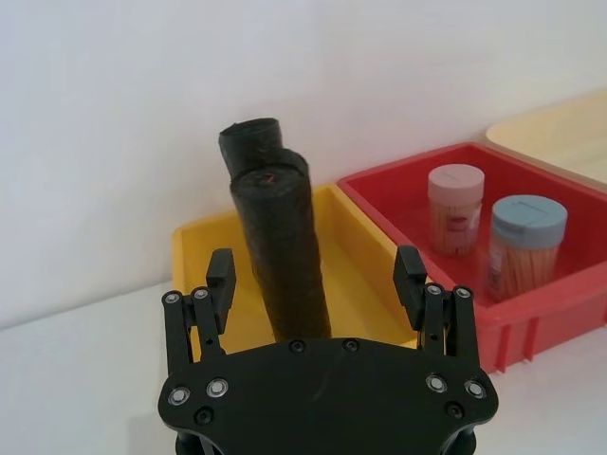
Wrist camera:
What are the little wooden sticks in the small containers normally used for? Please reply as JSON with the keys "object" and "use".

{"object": "toothpicks", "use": "cleaning between teeth or picking up small bites of food"}

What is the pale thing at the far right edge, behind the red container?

A cream-coloured bin or tray

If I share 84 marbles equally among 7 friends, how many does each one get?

Each friend gets 12 marbles.

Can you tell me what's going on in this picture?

A black two-fingered gripper faces a yellow bin with black rolls standing in it, next to a red bin containing two small lidded jars, all on a white surface.

Would you say the spot at pixel (198, 89) is behind the point at (248, 140), depth-wise, from the camera's view? Write 1 for yes and 0 for no.

1

